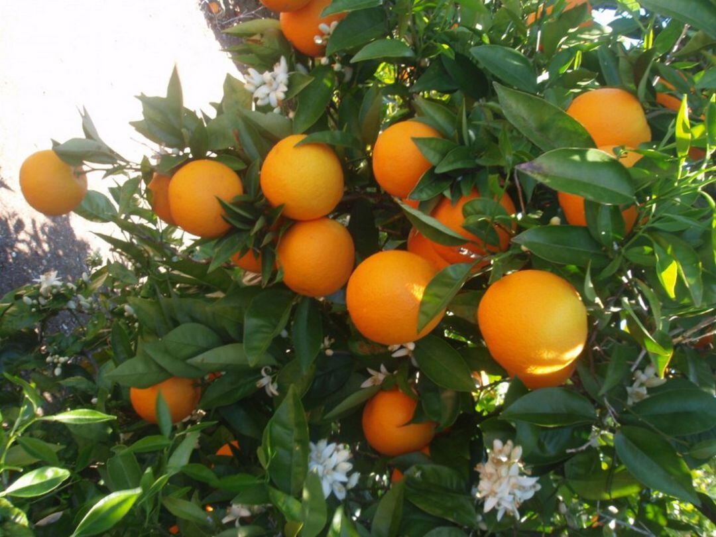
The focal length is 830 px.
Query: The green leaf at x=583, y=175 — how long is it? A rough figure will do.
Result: 8 cm
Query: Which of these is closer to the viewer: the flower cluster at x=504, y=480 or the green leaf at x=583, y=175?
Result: the green leaf
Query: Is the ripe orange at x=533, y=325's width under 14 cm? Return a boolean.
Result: true
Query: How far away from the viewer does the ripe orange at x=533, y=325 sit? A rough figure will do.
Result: 59 cm
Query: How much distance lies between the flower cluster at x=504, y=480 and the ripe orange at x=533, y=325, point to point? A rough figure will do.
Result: 15 cm
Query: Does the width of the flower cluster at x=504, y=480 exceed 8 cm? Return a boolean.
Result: false
